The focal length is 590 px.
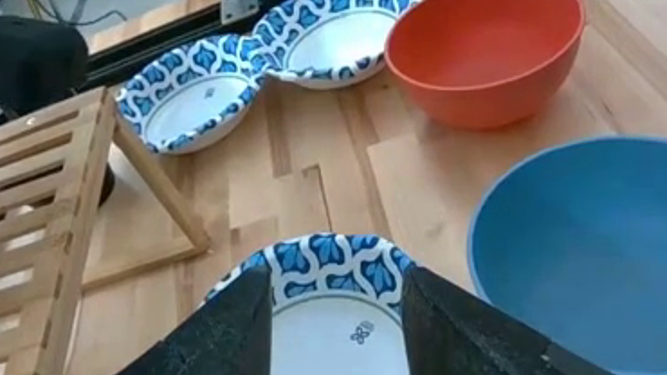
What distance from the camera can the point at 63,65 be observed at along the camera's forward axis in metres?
0.233

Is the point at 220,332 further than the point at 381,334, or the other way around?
the point at 381,334

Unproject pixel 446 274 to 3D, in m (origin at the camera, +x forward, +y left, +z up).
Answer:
(0.408, -0.076, -0.060)

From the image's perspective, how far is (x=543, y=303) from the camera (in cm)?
36.1

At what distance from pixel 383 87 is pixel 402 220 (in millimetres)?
170

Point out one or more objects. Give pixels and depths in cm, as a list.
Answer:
- slatted wooden shelf [9,220]: 31.4 cm

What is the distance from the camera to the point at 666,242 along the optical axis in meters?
0.357

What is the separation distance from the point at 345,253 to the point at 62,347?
0.639ft

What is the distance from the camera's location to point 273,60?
63.2 centimetres

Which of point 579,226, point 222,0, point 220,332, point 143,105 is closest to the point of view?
point 220,332

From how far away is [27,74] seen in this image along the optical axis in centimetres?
21.1

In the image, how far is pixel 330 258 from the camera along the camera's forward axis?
402 mm

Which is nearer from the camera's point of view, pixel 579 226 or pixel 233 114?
pixel 579 226

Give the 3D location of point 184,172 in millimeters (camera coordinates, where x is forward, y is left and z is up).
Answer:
(575, 150, 15)

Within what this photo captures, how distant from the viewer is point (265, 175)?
0.534 meters

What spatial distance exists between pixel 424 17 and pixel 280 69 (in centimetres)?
18.1

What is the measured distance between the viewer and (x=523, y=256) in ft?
1.207

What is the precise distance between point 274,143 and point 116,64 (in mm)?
337
